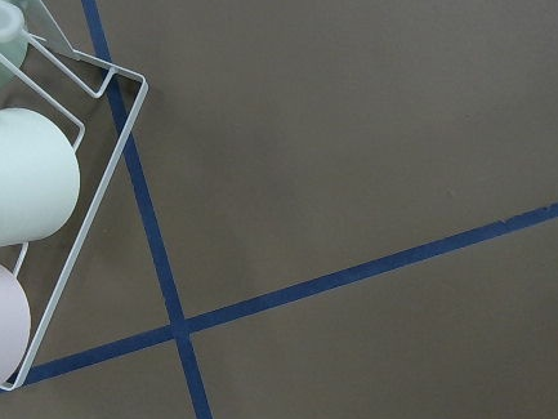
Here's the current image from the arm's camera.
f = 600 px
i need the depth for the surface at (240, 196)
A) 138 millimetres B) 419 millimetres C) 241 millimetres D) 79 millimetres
B)
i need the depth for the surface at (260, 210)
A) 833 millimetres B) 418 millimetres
B)
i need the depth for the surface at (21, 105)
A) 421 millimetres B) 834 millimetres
A)
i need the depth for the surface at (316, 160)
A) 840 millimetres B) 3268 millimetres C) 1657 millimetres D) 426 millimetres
D)
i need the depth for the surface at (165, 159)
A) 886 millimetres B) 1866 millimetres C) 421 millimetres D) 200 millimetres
C)
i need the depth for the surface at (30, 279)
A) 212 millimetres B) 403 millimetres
B)
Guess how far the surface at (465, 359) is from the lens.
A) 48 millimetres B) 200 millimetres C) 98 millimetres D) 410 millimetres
D)
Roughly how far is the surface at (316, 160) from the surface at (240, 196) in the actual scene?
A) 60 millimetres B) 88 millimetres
A)
